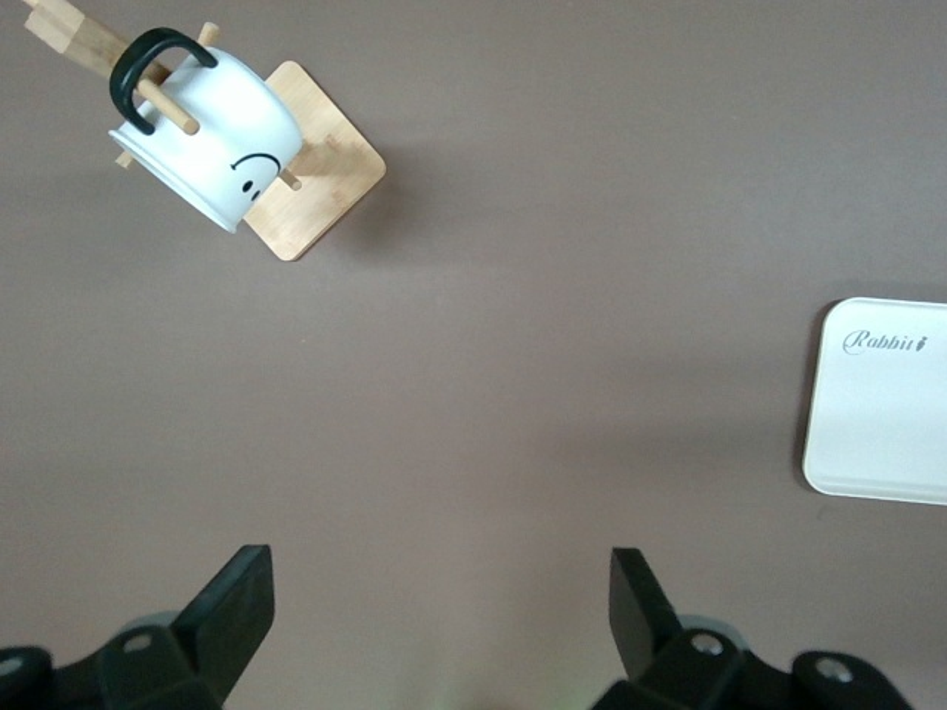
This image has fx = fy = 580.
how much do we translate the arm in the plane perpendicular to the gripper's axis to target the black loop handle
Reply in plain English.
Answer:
172 mm to the left and 229 mm up, roughly.
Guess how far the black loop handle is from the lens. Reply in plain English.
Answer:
Roughly 321 mm from the viewpoint.
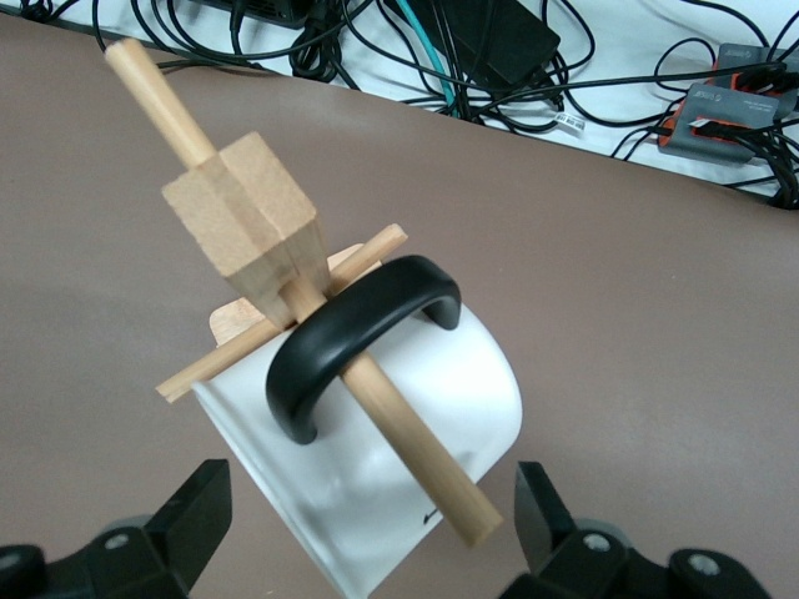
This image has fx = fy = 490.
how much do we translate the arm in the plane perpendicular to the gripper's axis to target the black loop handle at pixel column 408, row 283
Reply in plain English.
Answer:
12 mm to the right and 71 mm up, roughly.
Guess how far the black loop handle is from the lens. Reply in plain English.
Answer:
Roughly 122 mm from the viewpoint.
